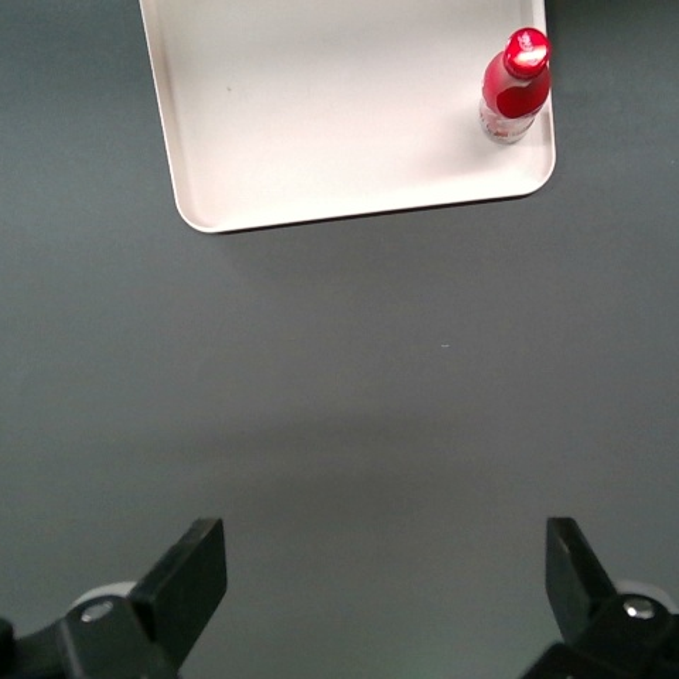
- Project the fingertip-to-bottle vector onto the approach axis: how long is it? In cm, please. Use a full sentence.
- Along the gripper's pointing direction, the bottle lies ahead of the fingertips by 25.3 centimetres.
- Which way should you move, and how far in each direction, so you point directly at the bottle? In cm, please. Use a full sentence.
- To point right at the bottle, I need to shift 8.1 centimetres to the right and 20.1 centimetres up.
